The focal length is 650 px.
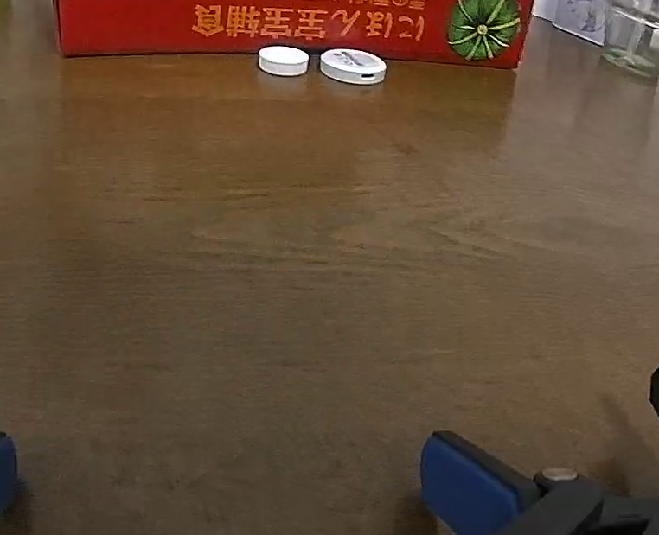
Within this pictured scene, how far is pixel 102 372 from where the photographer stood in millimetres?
173

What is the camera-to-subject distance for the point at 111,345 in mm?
182

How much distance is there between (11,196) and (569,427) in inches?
8.78

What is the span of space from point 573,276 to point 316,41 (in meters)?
0.239

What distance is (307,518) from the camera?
14.7cm

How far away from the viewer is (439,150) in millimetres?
319

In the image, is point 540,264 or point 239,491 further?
point 540,264

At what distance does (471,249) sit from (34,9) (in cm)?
41.7

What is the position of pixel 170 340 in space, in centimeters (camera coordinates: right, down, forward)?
(-4.7, 2.2, 18.8)

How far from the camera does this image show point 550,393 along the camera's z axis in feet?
0.632

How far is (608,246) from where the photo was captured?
270 mm

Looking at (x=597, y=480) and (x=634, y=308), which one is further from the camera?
(x=634, y=308)

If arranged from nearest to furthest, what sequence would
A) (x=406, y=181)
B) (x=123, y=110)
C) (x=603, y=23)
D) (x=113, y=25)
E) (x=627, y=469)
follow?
(x=627, y=469)
(x=406, y=181)
(x=123, y=110)
(x=113, y=25)
(x=603, y=23)

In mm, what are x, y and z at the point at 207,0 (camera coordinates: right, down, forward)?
(-70, -164, 367)

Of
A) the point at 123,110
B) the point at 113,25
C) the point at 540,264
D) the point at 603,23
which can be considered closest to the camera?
the point at 540,264

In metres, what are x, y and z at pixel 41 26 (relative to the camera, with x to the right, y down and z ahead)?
(-0.208, -0.183, 0.423)

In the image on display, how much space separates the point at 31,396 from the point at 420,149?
0.725ft

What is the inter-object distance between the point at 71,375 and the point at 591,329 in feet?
0.575

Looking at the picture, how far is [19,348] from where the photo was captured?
0.573ft

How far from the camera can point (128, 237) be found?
8.91 inches

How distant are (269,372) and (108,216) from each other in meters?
0.097

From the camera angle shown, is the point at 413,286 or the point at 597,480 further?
the point at 413,286

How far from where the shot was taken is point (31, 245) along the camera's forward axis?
0.215m
